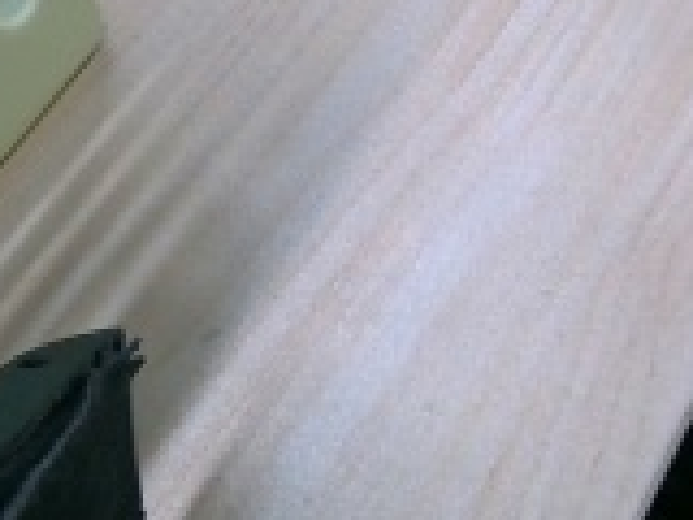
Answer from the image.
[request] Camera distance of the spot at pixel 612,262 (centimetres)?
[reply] 12
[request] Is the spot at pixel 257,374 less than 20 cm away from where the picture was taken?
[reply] Yes.
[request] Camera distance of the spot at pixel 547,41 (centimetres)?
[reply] 14
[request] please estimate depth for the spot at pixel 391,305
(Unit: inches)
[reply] 5
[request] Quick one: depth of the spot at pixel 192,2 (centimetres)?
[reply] 15
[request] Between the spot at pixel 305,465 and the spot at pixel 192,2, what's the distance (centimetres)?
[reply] 8
